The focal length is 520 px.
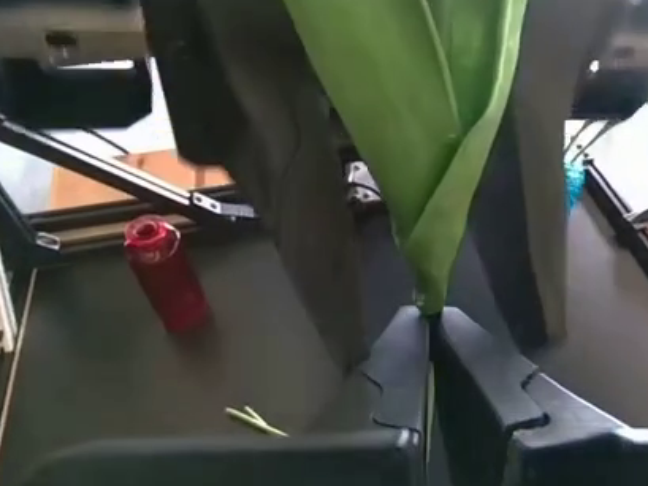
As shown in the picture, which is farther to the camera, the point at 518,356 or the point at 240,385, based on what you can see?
the point at 240,385

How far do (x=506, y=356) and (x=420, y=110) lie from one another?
4.3cm

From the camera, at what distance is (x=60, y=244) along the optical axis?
63.4 cm

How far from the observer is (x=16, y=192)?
1.991ft

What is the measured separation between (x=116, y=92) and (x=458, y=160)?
10.0 cm

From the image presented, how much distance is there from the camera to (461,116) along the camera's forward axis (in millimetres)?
87

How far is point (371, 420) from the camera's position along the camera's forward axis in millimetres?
61

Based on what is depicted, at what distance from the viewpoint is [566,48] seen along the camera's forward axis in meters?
0.105

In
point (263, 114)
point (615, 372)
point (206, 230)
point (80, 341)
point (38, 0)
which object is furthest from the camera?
point (206, 230)

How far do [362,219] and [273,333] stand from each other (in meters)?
0.194

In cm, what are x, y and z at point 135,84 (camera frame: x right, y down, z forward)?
(-5.0, -4.3, 14.5)

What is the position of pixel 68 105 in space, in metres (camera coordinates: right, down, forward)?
(-0.066, -0.036, 0.144)

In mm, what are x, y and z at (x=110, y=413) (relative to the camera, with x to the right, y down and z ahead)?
(-200, 162, 516)

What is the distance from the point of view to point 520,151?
9.8 centimetres

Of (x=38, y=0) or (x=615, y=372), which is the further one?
(x=615, y=372)

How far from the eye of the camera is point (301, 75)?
10.0cm

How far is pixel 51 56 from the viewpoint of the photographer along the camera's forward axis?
123 mm

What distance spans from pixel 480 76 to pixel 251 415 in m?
0.471

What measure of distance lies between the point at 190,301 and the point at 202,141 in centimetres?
44.7

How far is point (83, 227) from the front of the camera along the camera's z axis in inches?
26.01

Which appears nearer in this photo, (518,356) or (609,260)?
(518,356)

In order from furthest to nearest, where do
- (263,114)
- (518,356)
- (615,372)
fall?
(615,372) > (263,114) > (518,356)
